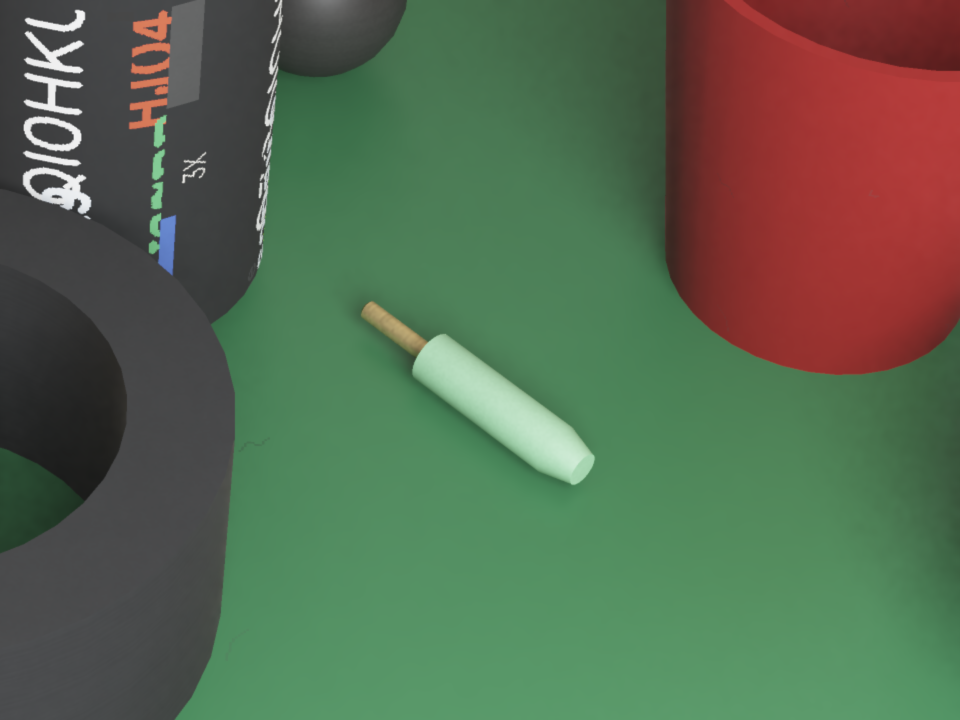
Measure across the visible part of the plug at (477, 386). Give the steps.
Actual size ≈ 1.0 cm
Endpoints: (459, 411), (491, 368)
Apparent size = √((491 − 459)² + (411 − 368)²) = 54 px
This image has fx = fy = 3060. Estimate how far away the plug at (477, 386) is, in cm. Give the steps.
Distance from the camera = focal length × actual size ÷ apparent size = 3060 × 1.0 ÷ 54 = 56.7 cm
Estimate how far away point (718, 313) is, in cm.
61.8
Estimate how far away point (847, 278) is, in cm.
59.3
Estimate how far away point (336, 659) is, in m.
0.55
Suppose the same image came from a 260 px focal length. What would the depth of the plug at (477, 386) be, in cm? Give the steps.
Distance from the camera = focal length × actual size ÷ apparent size = 260 × 1.0 ÷ 54 = 4.8 cm
